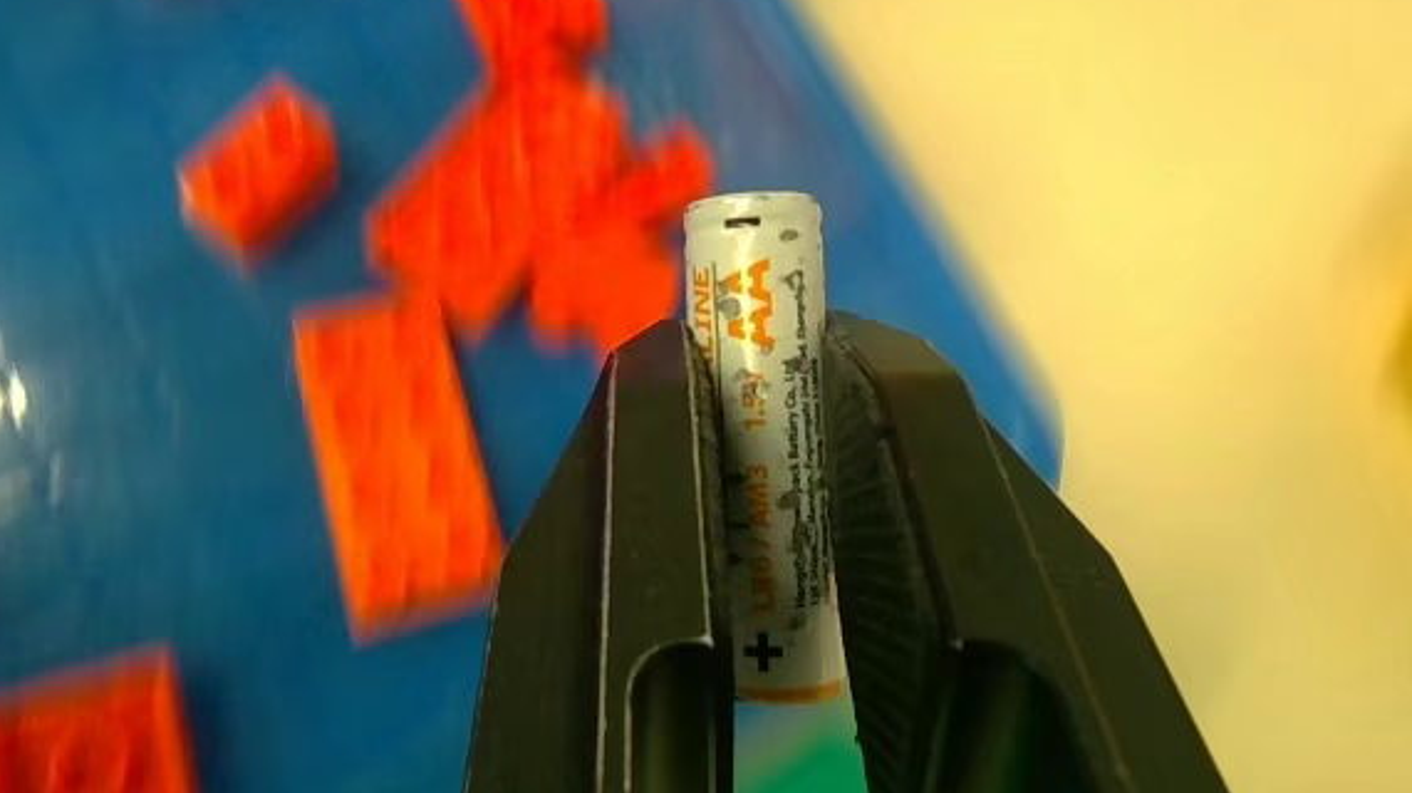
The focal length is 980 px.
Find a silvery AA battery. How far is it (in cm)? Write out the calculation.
Position in the image: (764, 427)
Opposite edges: (750, 192), (777, 701)
Size in the image = sqrt((777 - 750)^2 + (701 - 192)^2) = 510 px
Actual size: about 4.6 cm
Distance = focal length * actual size / size in the image = 980 * 4.6 / 510 = 8.8 cm
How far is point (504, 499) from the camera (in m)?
0.19
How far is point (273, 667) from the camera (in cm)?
17.5
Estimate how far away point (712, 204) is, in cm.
9.7
